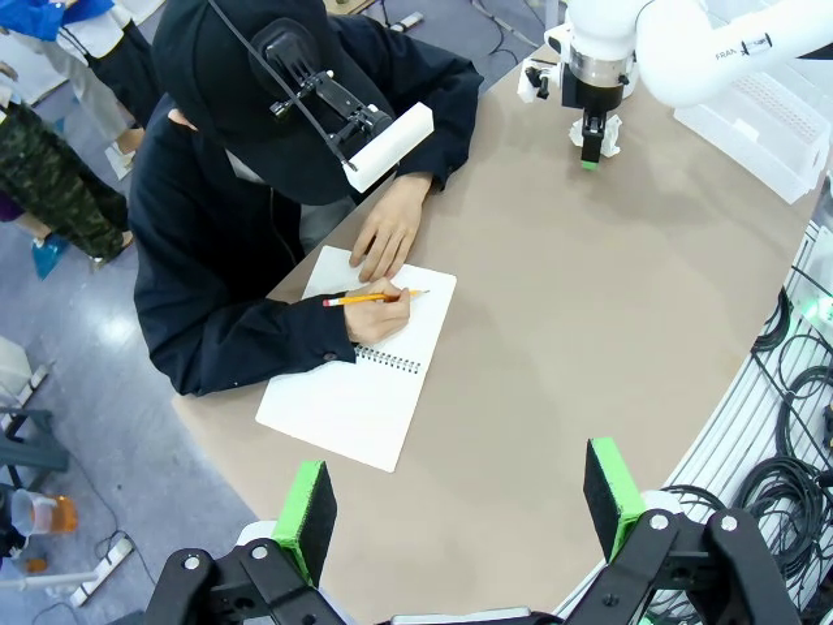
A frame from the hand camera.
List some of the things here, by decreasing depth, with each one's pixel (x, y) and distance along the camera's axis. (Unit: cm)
white power strip: [410, 21], 201.9 cm
gray plastic stool: [43, 453], 143.3 cm
white power strip: [124, 547], 140.6 cm
coiled black cable: [765, 343], 67.6 cm
white plastic basket: [781, 139], 65.4 cm
crumpled white tissue: [609, 147], 65.2 cm
coiled black cable: [808, 375], 64.3 cm
coiled black cable: [704, 498], 62.6 cm
white spiral notebook: [363, 410], 61.3 cm
coiled black cable: [786, 487], 59.4 cm

